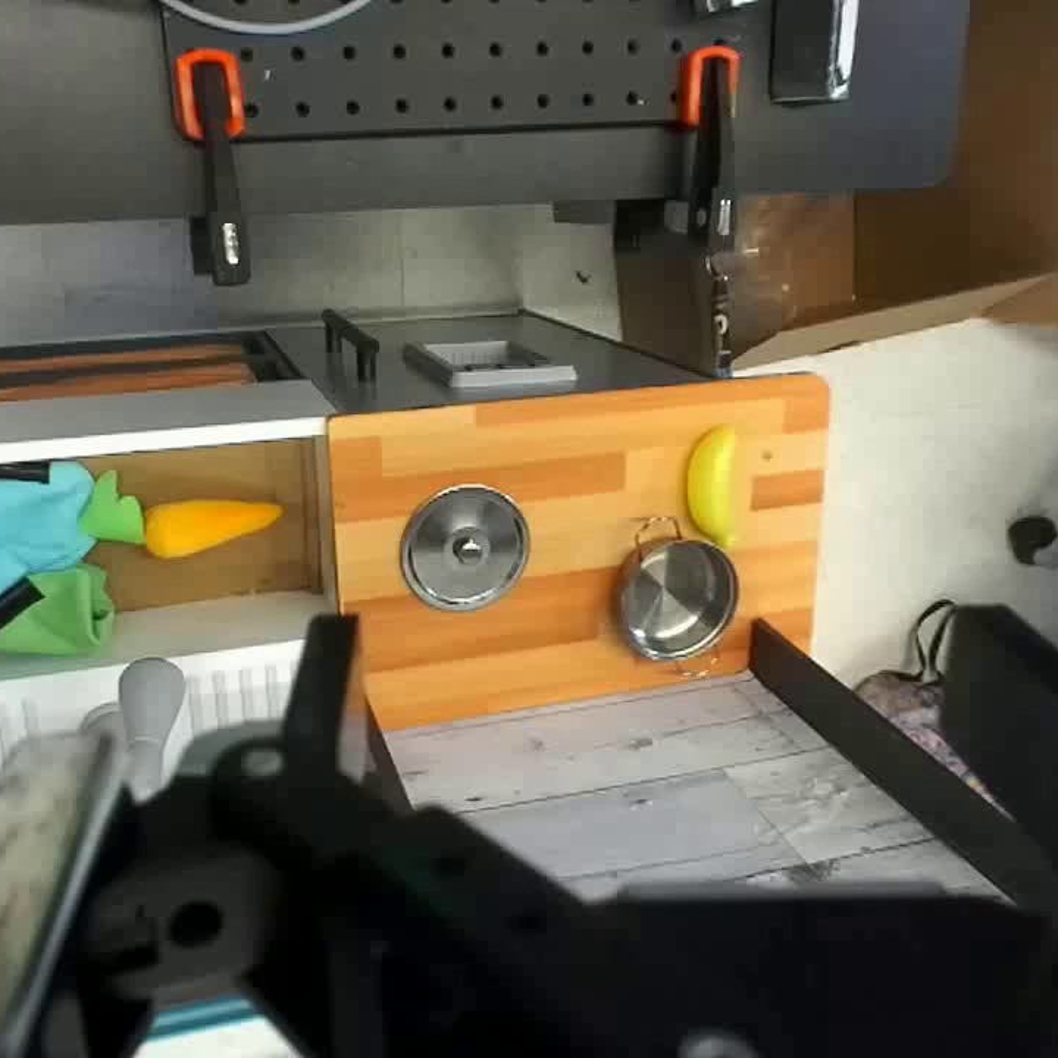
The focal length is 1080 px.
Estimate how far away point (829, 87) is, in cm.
62.0
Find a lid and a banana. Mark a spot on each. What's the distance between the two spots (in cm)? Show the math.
Lid: pixel (466, 534), depth ≈ 80.5 cm
Banana: pixel (714, 453), depth ≈ 83.0 cm
Difference across the image ≈ 20.1 cm
Depth difference = 83.0 − 80.5 = 2.5 cm
Straight-line distance = √(difference across the image² + depth difference²) = √(20.1² + 2.5²) = 20.3 cm
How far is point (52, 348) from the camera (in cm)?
119.2
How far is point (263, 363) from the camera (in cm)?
104.7
